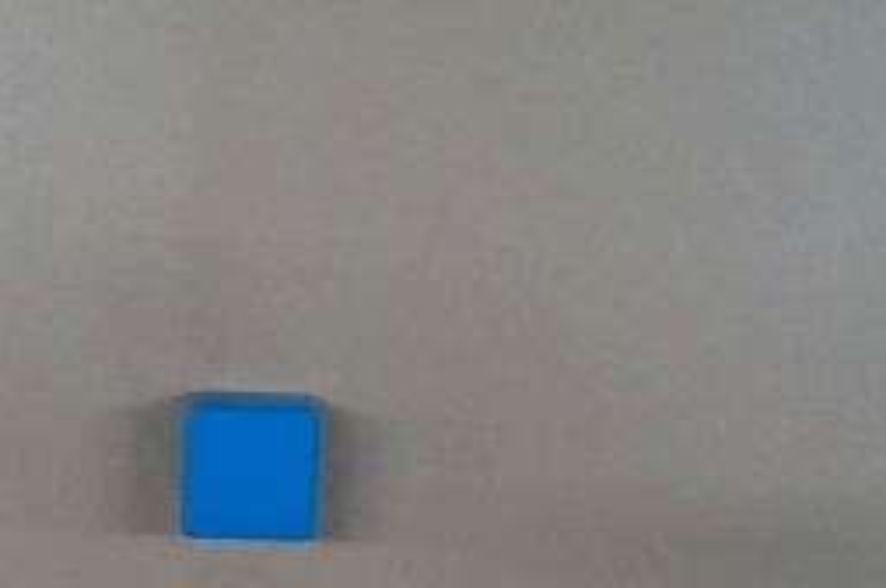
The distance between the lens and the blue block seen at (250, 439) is 49.6 cm.
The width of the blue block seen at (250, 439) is 4.9 cm.
